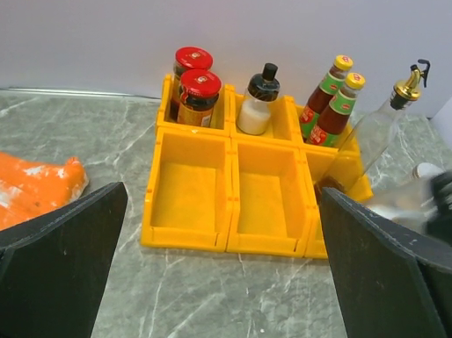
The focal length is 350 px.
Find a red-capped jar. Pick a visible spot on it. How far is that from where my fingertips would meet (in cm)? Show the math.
Where the fingertips would meet: pixel (222, 193), depth ≈ 14.9 cm
Red-capped jar: pixel (200, 84), depth ≈ 54.5 cm
Forward = object depth - fingertip depth = 54.5 - 14.9 = 39.6 cm
Right of the fingertips ≈ -5.0 cm
Down from the fingertips ≈ -12.5 cm
Distance = sqrt(forward^2 + right^2 + down^2) = sqrt(39.6^2 + (-5.0)^2 + (-12.5)^2) = 41.8 cm
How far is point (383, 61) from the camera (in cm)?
75.0
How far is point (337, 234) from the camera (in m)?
0.125
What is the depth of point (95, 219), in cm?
11.8
